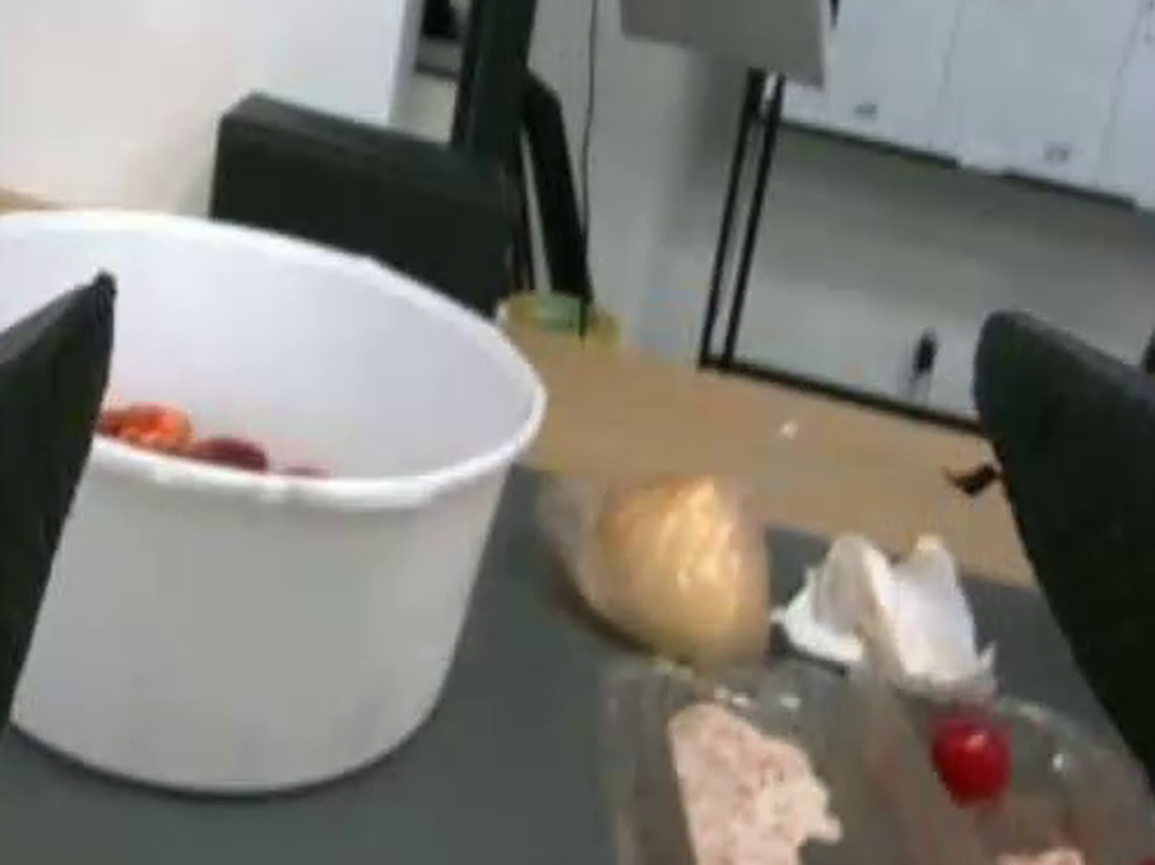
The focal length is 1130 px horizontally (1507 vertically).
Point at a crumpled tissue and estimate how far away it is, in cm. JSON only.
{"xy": [882, 611], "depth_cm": 51.6}
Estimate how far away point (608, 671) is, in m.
0.450
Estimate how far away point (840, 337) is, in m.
3.198
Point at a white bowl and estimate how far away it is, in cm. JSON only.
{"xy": [235, 506], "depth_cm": 30.4}
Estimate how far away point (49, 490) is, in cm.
10.9
